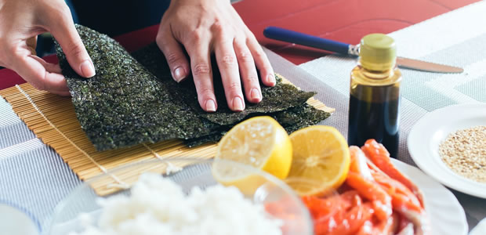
**the soy sauce bottle located at (375, 93) how wide
Answer in m.**
0.04 m

**Please identify which of the knife located at (349, 49) and the soy sauce bottle located at (375, 93) is nearest the camera.**
The soy sauce bottle

**I need the actual distance from the knife located at (349, 49) to the soy sauce bottle located at (375, 93), not the on-screen one. Answer in m.**
0.24 m

**Looking at this picture, how long is the knife located at (349, 49) in m?**
0.24 m

